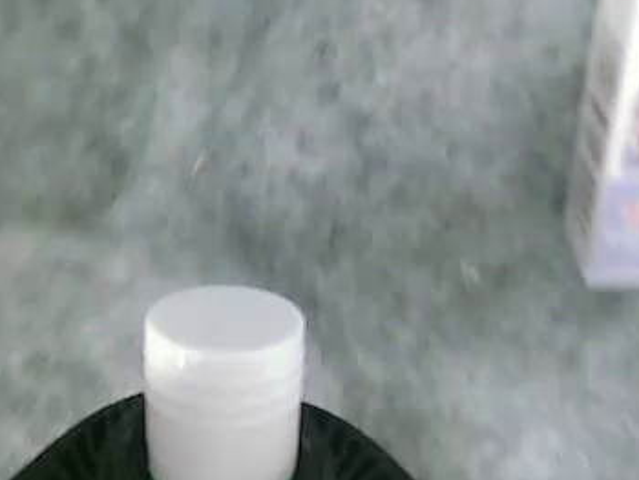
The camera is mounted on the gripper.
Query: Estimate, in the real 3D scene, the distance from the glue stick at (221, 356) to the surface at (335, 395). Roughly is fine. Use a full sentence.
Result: Taking depth into account, the glue stick at (221, 356) and the surface at (335, 395) are 5 centimetres apart.
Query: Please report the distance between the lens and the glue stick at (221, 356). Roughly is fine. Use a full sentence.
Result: The glue stick at (221, 356) appears at a camera distance of 10 centimetres.
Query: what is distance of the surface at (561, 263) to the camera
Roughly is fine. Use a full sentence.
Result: The z-distance from the camera to the surface at (561, 263) is 13 centimetres.
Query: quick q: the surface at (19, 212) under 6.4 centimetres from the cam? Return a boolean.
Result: false
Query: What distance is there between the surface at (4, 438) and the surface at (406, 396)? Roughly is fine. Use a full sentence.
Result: Measured point to point, the surface at (4, 438) and the surface at (406, 396) are 8 centimetres apart.
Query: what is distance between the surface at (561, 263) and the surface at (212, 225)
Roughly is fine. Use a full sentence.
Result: The distance separating the surface at (561, 263) and the surface at (212, 225) is roughly 5 centimetres.
